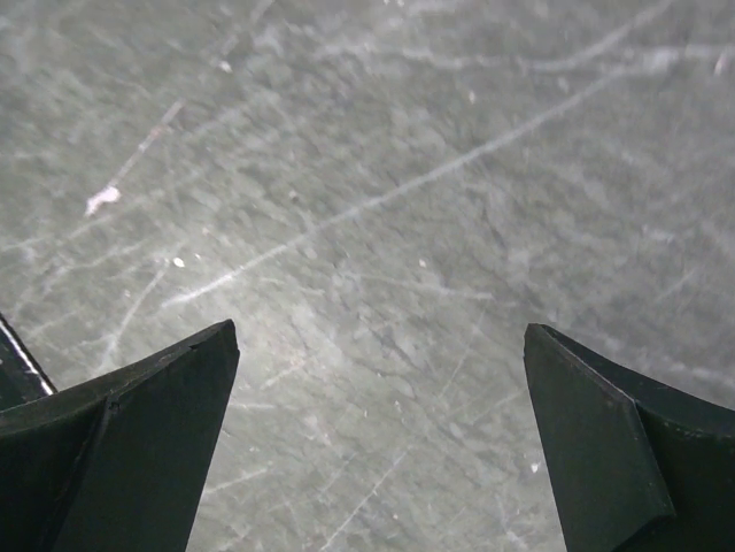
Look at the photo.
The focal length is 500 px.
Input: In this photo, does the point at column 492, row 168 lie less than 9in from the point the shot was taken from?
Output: No.
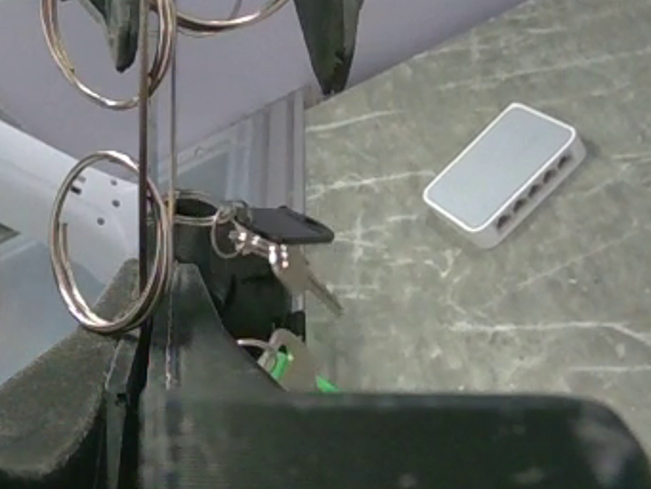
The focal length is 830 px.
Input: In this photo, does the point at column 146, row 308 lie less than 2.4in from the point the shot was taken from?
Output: No.
